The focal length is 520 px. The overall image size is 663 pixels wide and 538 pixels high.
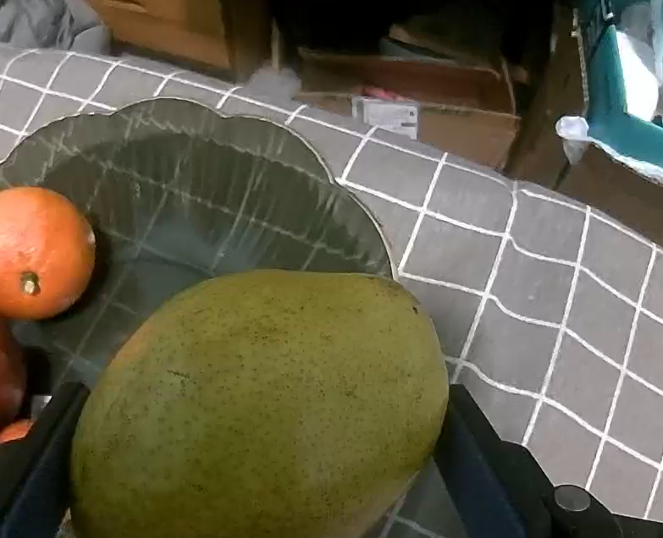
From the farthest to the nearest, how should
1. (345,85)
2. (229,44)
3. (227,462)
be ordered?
(229,44), (345,85), (227,462)

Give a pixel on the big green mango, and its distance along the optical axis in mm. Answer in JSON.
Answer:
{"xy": [259, 429], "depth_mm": 80}

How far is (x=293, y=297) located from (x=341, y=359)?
0.015m

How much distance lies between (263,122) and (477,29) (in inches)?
22.90

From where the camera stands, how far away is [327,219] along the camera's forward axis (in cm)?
23.8

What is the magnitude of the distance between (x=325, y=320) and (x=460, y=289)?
5.45 inches

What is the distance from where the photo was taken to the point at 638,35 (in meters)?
0.392

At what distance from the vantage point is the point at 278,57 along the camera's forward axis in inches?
31.46

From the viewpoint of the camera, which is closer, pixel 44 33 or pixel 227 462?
pixel 227 462

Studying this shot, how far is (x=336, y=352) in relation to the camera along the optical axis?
0.296 feet

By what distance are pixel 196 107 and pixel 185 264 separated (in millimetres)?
85

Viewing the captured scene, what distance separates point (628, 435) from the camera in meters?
0.199

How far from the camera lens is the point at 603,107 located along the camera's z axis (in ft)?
1.150

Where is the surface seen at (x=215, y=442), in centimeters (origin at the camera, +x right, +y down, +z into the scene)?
(-1.8, 2.8, 7.8)

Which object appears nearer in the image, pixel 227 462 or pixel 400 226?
pixel 227 462

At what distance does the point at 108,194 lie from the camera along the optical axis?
0.834 ft

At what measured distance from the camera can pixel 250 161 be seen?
0.252 meters

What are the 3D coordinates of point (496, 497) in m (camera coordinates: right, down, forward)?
(0.029, 0.038, 0.079)
